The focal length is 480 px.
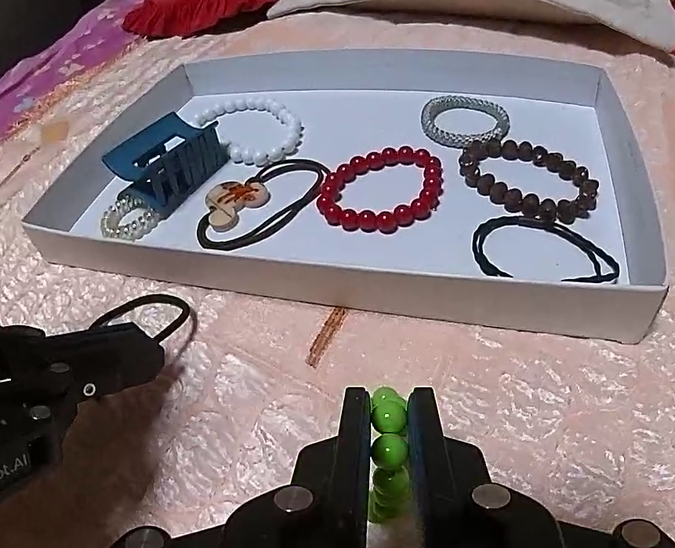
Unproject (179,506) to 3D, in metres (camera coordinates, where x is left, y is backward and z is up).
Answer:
(0.059, -0.156, -0.084)

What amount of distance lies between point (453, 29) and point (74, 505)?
0.473 meters

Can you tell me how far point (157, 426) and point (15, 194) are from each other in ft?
0.987

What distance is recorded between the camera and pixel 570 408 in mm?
157

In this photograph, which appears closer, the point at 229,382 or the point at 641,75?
the point at 229,382

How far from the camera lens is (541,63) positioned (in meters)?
0.289

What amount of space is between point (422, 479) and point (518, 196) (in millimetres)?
179

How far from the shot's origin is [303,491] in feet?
0.256

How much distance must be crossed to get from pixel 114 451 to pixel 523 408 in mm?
161

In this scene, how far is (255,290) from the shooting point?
0.215m

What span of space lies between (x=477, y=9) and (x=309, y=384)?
404 mm

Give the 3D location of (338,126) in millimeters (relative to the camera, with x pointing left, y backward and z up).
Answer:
(0, -312, 98)

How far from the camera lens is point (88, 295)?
0.242 metres

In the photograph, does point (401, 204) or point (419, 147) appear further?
point (419, 147)

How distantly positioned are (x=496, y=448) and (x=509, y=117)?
224mm

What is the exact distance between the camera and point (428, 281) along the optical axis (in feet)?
0.582

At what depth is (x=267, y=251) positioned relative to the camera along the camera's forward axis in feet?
0.782

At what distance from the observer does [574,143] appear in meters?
0.266

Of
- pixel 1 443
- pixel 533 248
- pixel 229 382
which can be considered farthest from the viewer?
pixel 533 248

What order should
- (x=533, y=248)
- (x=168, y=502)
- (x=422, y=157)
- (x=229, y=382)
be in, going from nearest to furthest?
(x=168, y=502) < (x=229, y=382) < (x=533, y=248) < (x=422, y=157)

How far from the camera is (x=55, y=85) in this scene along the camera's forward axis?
547mm

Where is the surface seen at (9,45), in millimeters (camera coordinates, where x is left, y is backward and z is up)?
(1016, -1100, 691)

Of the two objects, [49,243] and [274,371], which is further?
[49,243]
